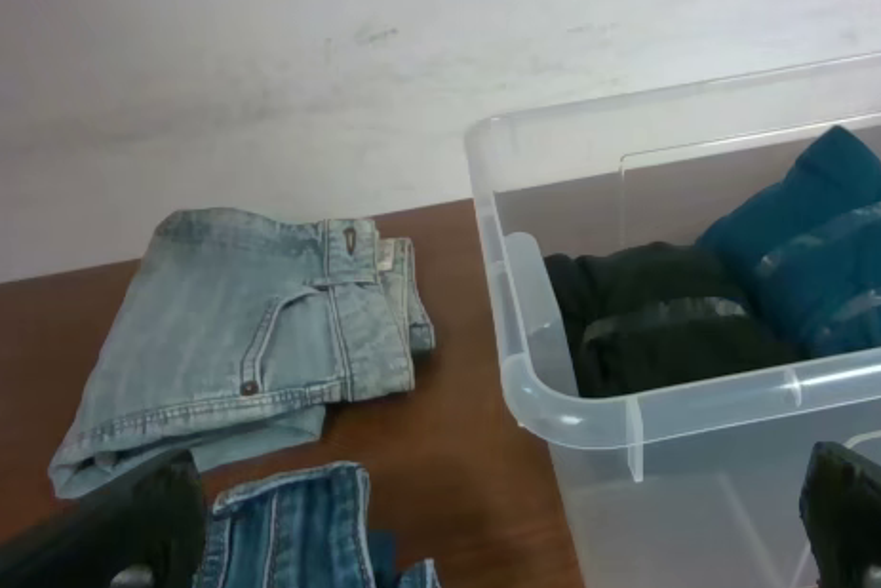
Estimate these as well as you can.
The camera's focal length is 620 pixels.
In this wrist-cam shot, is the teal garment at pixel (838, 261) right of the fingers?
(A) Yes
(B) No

A

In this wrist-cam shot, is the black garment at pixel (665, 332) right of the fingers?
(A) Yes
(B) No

A

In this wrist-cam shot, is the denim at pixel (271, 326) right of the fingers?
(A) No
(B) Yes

A

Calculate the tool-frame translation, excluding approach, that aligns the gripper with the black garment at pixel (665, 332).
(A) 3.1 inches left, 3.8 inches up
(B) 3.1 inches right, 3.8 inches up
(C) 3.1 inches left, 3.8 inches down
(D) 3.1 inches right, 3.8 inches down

D

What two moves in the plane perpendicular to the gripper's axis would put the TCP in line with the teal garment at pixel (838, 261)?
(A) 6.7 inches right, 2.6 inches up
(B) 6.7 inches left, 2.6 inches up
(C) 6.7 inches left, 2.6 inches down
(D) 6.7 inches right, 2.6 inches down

D

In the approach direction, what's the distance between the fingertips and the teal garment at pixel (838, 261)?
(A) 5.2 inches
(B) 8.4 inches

B

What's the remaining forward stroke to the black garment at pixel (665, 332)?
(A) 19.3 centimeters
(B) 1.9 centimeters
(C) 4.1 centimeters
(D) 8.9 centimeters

A

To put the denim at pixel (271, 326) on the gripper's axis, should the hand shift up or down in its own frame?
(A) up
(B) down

B

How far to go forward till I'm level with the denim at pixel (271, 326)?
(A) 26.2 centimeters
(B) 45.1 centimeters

A

